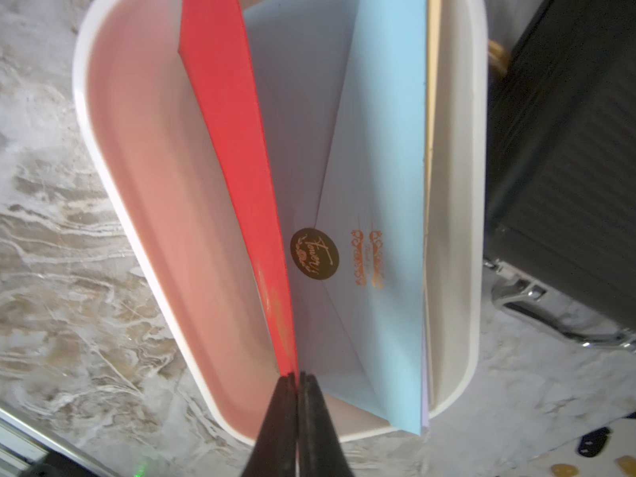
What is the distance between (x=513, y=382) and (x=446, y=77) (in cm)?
28.5

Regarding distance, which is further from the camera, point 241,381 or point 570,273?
point 241,381

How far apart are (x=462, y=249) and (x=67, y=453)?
0.391 meters

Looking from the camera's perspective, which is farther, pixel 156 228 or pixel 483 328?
pixel 483 328

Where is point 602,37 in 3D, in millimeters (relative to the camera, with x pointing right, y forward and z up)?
(117, 120, 78)

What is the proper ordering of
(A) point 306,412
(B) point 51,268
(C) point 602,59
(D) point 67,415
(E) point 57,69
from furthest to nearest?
(D) point 67,415, (B) point 51,268, (E) point 57,69, (C) point 602,59, (A) point 306,412

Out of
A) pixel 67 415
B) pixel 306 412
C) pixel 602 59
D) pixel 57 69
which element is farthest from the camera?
pixel 67 415

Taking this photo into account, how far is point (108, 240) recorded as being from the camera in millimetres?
180

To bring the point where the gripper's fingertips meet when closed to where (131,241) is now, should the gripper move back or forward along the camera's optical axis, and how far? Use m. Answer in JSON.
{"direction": "forward", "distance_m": 0.022}

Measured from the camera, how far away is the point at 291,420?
73mm

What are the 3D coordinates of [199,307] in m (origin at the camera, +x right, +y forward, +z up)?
(-0.071, 0.154, -0.038)

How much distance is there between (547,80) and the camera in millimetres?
132

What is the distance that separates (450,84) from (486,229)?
0.067 m

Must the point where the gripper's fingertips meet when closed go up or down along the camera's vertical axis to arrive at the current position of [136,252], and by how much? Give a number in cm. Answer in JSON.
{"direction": "up", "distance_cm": 4.4}

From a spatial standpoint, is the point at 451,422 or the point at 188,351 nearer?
the point at 188,351

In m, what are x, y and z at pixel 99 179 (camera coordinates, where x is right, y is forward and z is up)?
(-0.144, 0.166, 0.036)

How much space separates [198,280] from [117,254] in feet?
0.255

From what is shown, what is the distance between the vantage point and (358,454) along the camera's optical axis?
29.0 cm

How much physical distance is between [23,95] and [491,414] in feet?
1.488

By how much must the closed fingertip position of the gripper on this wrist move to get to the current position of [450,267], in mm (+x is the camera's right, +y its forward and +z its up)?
(76, 53, 36)

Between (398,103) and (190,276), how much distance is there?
5.32 inches

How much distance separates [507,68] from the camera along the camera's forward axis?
0.151m

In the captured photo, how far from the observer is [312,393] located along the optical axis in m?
0.082

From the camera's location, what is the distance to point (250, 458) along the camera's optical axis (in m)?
0.060

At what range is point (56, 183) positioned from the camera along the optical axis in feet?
0.536

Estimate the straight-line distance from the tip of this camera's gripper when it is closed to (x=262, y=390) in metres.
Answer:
0.120

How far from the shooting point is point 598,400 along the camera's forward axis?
0.297 meters
